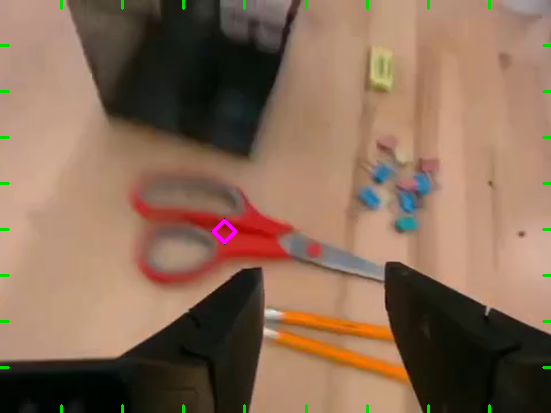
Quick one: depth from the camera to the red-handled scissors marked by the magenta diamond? 235 mm
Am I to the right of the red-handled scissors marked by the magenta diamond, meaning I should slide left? Yes
